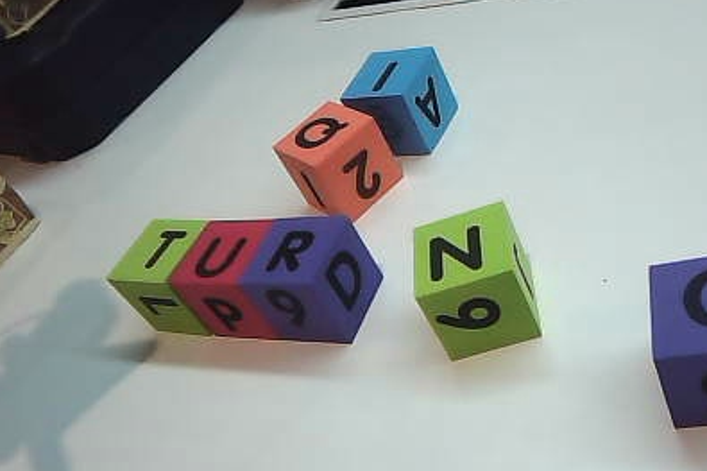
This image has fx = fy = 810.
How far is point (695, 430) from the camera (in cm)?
34.4
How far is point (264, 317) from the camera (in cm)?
46.1
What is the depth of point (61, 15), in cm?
73.4
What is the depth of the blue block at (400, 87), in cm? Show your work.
True size ≈ 7.2 cm
Opposite edges: (368, 57), (445, 129)
Size in pixels = sqrt((445 - 368)^2 + (129 - 57)^2) = 105 px
Distance = focal length * true size / size in pixels = 810 * 7.2 / 105 = 55.5 cm
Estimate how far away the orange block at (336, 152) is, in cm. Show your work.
True size ≈ 7.0 cm
Opposite edges: (311, 115), (370, 204)
Size in pixels = sqrt((370 - 311)^2 + (204 - 115)^2) = 107 px
Distance = focal length * true size / size in pixels = 810 * 7.0 / 107 = 53.0 cm
